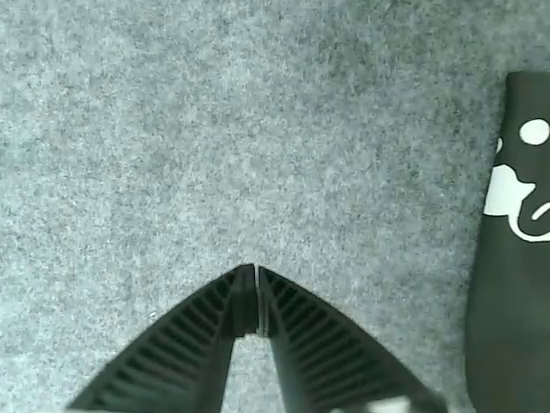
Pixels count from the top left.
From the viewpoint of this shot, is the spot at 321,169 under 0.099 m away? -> No.
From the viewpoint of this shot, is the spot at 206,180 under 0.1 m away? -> No.
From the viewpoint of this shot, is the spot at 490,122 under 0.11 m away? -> No.
